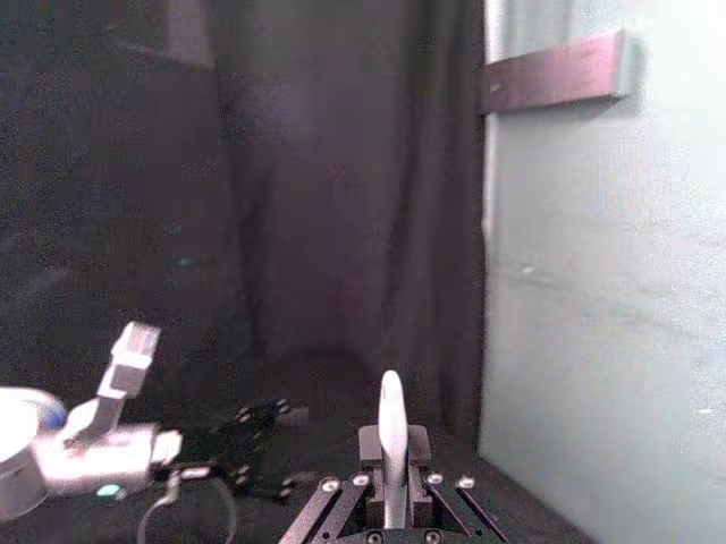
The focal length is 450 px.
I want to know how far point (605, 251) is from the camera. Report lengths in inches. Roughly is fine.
28 in
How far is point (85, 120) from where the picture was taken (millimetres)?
683 mm
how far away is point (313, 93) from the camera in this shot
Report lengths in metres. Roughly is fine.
0.79 m
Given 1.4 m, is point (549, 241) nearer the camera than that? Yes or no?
Yes
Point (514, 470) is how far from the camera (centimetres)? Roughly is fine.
95 cm
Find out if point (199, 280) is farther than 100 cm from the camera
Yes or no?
No
